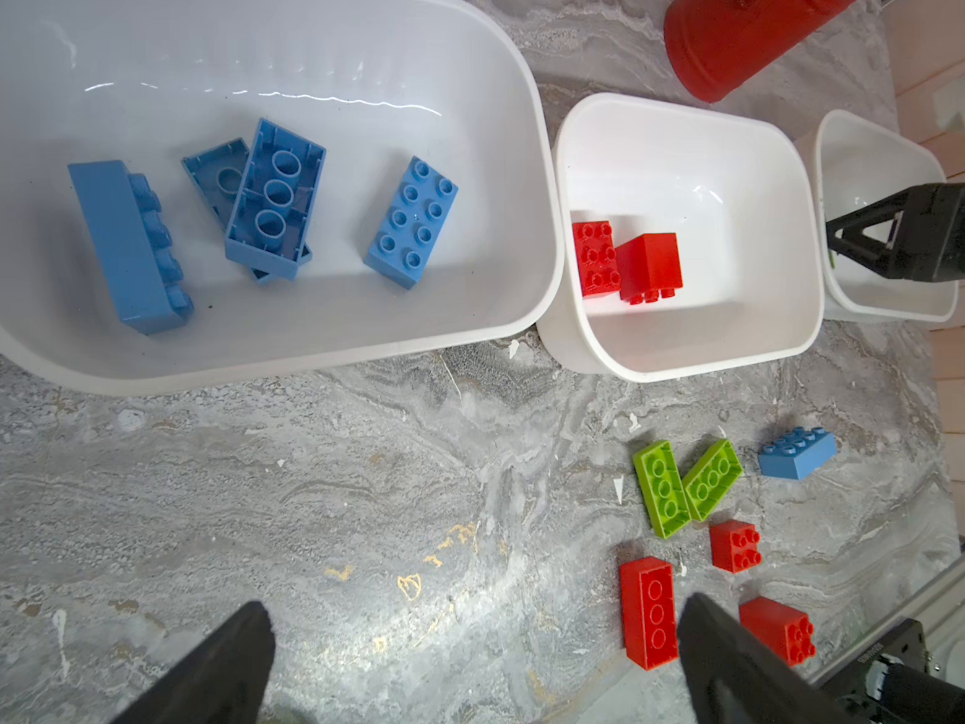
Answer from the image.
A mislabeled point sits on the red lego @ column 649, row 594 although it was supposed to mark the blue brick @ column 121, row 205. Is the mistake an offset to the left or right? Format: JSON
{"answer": "right"}

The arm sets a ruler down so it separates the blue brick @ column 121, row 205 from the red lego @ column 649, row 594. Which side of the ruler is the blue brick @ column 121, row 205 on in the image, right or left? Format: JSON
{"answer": "left"}

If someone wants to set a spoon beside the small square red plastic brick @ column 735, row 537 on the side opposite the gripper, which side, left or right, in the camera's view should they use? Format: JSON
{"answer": "right"}

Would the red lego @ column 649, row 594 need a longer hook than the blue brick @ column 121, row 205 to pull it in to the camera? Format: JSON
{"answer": "yes"}

